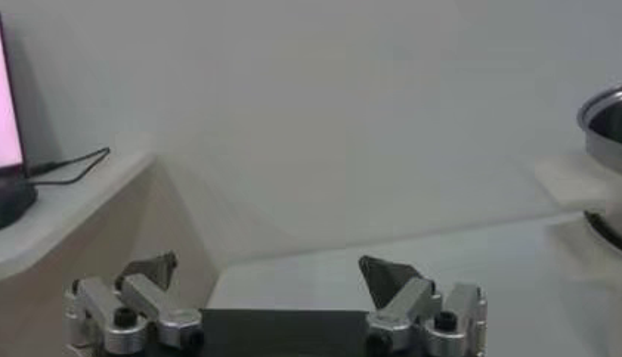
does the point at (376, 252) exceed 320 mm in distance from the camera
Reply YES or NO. YES
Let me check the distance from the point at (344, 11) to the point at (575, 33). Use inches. The distance is about 11.3 in.
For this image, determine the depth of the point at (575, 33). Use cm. 63.6 cm, roughly.
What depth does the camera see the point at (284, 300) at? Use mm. Depth: 641 mm.
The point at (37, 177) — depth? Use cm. 66.3 cm.
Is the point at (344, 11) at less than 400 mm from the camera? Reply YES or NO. NO
